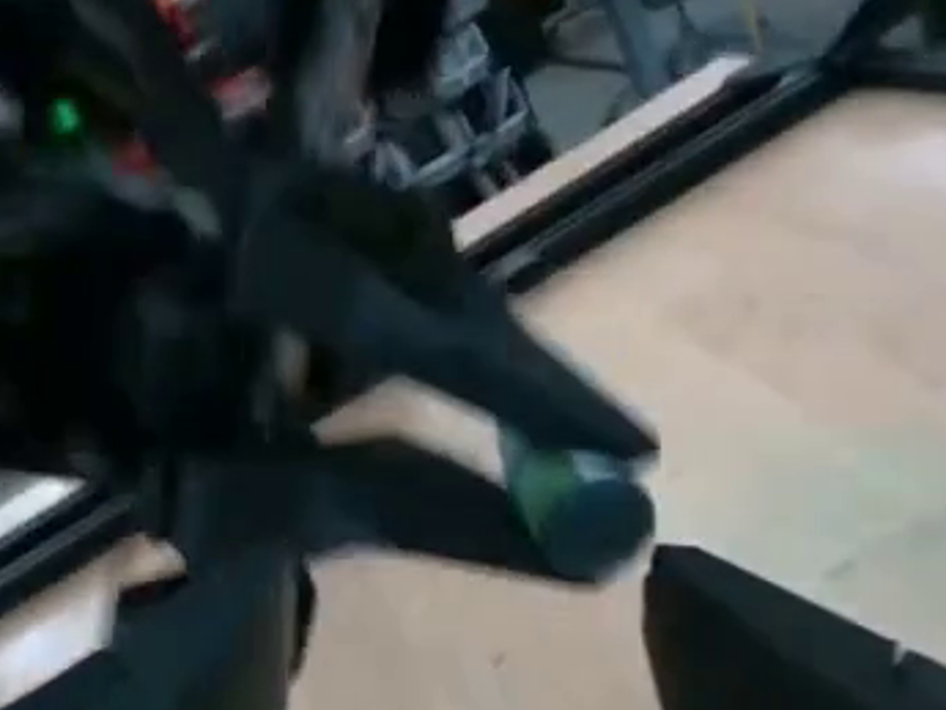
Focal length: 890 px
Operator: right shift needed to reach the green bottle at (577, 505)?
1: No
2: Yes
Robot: 2
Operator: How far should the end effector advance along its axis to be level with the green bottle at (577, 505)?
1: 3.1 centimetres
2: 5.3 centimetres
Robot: 1
